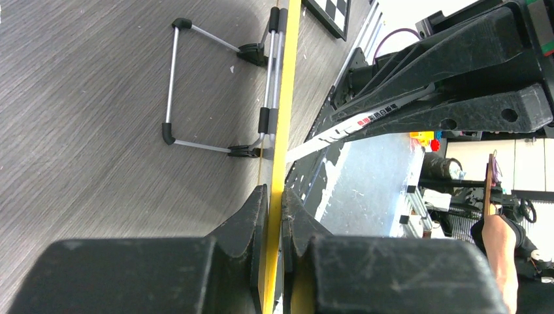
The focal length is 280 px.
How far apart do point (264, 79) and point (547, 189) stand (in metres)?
3.957

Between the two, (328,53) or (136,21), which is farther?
(328,53)

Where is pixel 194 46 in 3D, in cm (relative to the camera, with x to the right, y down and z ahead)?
(-10.5, -14.4, 36.0)

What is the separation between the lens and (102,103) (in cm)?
28.3

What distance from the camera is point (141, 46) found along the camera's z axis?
12.25 inches

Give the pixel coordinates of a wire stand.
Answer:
(196, 86)

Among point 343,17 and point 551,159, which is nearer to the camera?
point 343,17

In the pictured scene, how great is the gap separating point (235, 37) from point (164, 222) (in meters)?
0.272

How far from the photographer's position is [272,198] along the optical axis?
0.127m

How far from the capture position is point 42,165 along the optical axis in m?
0.248

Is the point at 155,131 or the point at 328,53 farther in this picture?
the point at 328,53

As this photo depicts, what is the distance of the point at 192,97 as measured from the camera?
1.171 ft

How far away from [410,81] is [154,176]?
0.275m

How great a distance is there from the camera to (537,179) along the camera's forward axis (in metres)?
3.138

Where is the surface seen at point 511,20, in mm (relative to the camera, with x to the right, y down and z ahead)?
(104, -61, 124)

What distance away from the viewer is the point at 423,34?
0.207 metres

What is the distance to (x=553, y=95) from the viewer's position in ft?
0.425

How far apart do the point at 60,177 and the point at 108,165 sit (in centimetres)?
4.1
